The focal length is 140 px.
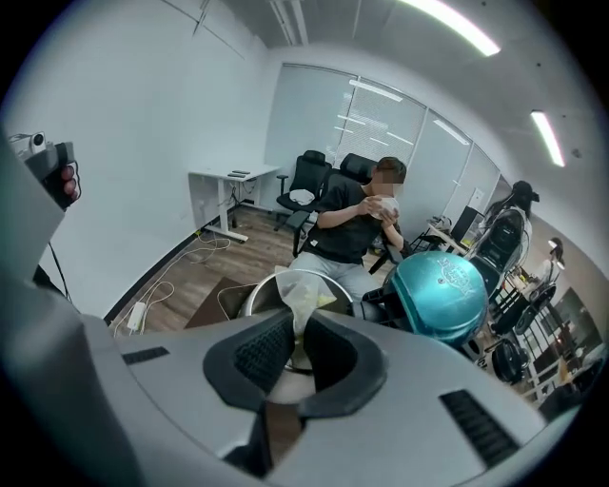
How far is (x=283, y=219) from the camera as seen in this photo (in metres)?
2.352

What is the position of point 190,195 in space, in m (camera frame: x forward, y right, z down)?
(1.264, -1.167, -0.466)

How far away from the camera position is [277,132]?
75.38 inches

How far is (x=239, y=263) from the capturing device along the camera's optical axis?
4.541 ft

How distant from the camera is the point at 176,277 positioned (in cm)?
104.0

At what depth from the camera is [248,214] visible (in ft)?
7.342

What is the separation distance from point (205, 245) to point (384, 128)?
111.38 inches

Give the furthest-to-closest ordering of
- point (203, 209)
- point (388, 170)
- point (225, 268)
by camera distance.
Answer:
1. point (203, 209)
2. point (225, 268)
3. point (388, 170)

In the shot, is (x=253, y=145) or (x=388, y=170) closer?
(x=388, y=170)

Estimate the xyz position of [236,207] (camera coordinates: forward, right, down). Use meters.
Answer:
(2.322, -1.119, -0.548)

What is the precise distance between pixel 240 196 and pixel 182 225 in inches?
47.31

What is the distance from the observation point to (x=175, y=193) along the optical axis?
42.02 inches

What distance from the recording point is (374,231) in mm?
787

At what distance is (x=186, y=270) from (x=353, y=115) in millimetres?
2779

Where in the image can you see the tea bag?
[303, 298]

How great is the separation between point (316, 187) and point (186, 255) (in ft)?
6.132

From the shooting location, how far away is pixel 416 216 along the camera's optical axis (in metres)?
2.140

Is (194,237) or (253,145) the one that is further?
(253,145)
